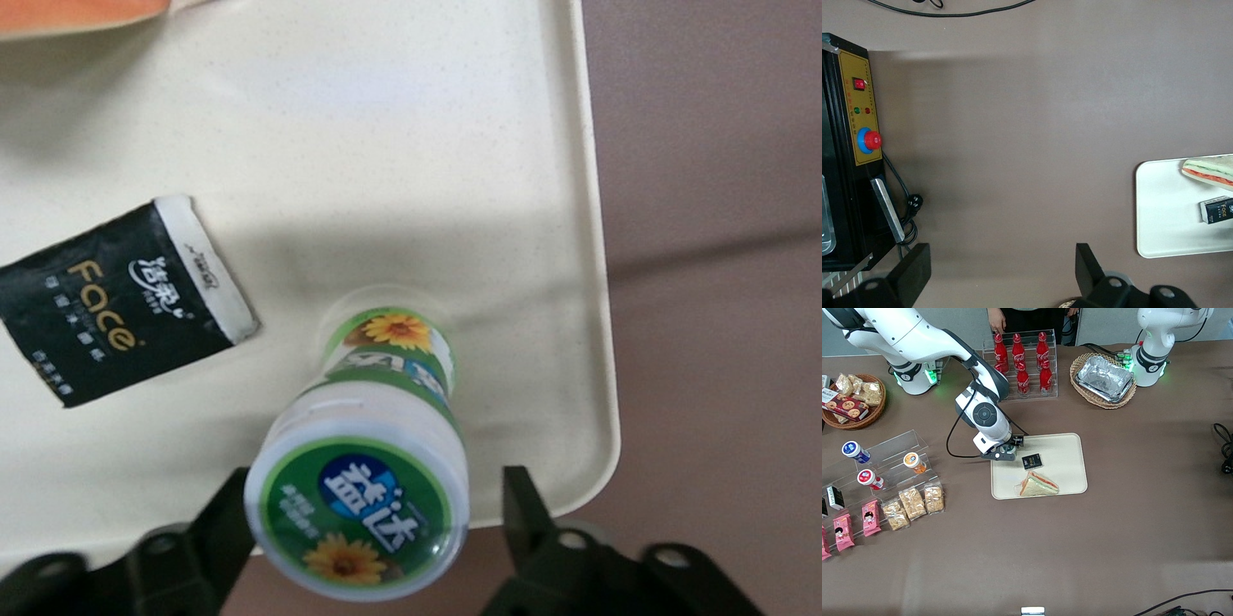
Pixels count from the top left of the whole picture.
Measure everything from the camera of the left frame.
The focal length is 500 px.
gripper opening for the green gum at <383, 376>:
4.9 centimeters.
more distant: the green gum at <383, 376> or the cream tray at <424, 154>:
The cream tray.
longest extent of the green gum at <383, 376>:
9.1 centimeters.
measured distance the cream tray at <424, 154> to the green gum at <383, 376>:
8.0 centimeters.
